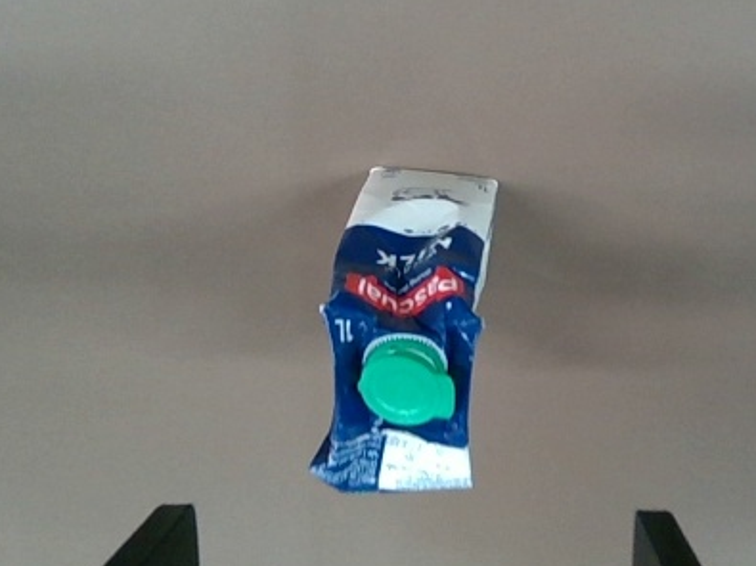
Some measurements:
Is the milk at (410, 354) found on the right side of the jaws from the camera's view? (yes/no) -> no
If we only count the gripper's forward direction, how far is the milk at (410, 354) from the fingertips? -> 104 millimetres
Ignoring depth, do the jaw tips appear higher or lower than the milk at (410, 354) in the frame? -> lower
